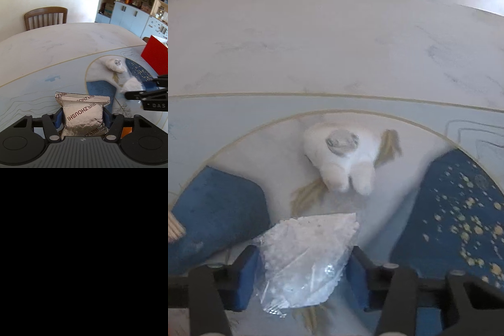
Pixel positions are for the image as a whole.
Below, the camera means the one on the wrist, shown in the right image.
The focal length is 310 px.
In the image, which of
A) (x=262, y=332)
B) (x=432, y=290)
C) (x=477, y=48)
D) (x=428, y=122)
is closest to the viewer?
(x=432, y=290)

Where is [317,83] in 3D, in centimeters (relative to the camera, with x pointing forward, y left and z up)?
(25.8, 1.5, 7.3)

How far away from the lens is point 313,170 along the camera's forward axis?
0.652 ft

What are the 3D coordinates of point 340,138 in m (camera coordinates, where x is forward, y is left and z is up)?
(0.184, -0.003, 0.017)

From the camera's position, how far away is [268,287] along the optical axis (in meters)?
0.119

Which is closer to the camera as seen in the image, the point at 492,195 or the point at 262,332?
the point at 262,332

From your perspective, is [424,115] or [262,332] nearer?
[262,332]

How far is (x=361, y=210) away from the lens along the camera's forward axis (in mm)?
183

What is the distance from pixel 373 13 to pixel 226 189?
30.0 centimetres

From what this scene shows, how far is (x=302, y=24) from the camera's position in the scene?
1.081 ft

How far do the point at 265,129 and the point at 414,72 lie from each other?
15.3cm

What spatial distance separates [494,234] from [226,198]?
6.79 inches

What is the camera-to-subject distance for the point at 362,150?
18.4 centimetres

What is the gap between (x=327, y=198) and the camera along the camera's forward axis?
18.7cm

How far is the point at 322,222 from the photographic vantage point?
127 millimetres

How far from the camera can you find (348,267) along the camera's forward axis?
0.121m

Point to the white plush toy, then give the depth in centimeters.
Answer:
(344, 157), 18.0 centimeters
